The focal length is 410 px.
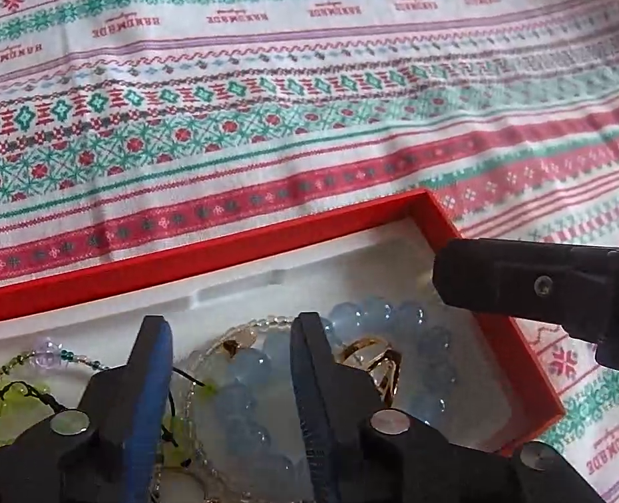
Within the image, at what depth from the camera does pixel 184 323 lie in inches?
5.75

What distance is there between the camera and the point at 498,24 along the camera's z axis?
0.349m

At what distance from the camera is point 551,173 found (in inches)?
10.38

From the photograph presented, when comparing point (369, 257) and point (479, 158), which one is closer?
point (369, 257)

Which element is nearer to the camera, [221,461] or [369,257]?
[221,461]

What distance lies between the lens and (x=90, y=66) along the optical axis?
226mm

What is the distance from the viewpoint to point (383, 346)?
143mm

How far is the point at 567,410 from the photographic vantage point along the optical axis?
0.184m

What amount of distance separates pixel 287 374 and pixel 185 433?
34mm

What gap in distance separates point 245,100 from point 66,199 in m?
0.102

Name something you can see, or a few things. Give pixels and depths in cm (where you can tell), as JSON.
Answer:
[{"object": "bedspread", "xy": [168, 47], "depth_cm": 25.1}, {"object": "red box", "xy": [168, 259], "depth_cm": 13.9}, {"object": "pale blue bead bracelet", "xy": [257, 418]}, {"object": "gold ring", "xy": [375, 360]}]

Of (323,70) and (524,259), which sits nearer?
(524,259)

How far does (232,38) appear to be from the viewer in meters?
0.271

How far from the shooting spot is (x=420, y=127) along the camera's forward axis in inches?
10.23

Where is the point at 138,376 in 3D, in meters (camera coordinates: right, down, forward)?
(-0.033, 0.025, 0.091)

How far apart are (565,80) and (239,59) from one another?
0.256m

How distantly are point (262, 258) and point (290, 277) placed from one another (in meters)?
0.011

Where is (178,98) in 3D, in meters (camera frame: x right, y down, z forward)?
(-0.064, -0.075, 0.225)
